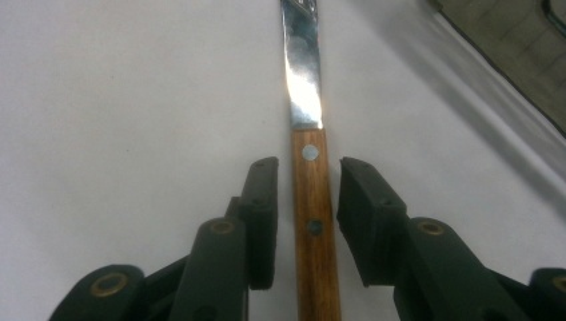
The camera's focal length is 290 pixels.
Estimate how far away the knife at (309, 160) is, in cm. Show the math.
True size ≈ 1.3 cm
Opposite edges: (293, 161), (328, 159)
Size in the image = √((328 − 293)² + (161 − 159)²) = 35 px
Depth = focal length × true size / size in the image = 290 × 1.3 / 35 = 10.8 cm
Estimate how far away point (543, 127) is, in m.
0.119
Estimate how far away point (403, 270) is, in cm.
6.6
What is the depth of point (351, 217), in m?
0.084
